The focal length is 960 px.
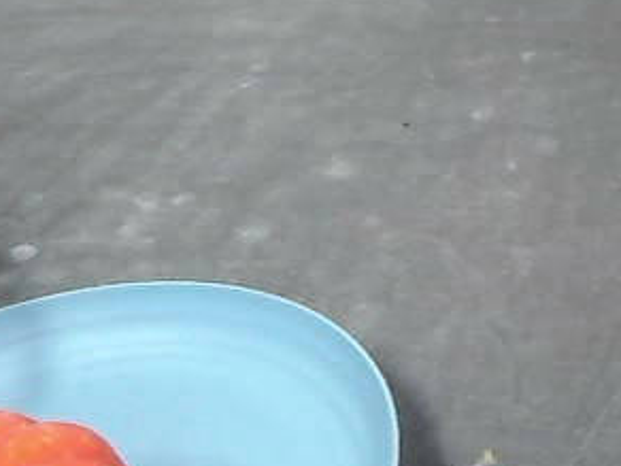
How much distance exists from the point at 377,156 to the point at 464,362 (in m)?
0.174

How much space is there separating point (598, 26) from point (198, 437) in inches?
15.66

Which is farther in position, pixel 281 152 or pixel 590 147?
pixel 281 152

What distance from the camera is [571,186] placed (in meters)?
0.425

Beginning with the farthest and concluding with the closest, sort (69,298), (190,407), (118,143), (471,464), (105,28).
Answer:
(105,28) → (118,143) → (69,298) → (190,407) → (471,464)

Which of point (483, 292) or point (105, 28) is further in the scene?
point (105, 28)

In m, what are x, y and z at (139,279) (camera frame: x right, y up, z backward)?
(-0.070, -0.020, -0.417)

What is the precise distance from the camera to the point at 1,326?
1.181ft

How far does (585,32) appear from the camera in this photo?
1.912 feet

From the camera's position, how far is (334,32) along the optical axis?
0.647m

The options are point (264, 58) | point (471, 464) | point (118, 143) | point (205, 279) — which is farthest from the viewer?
point (264, 58)

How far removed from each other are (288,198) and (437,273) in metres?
0.103

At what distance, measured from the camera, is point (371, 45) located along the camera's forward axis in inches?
24.32

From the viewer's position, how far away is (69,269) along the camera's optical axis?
17.06 inches

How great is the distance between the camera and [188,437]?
12.65 inches

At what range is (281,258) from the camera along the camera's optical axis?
41.2 cm

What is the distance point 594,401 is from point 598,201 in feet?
0.435

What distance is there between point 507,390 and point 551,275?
7.0cm

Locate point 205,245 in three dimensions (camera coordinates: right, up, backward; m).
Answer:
(-0.045, -0.006, -0.433)

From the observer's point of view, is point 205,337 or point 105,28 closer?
point 205,337

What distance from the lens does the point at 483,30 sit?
2.008 ft

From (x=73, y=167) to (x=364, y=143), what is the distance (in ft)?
0.492

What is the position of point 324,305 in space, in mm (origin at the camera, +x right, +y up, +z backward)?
(5, -28, -378)
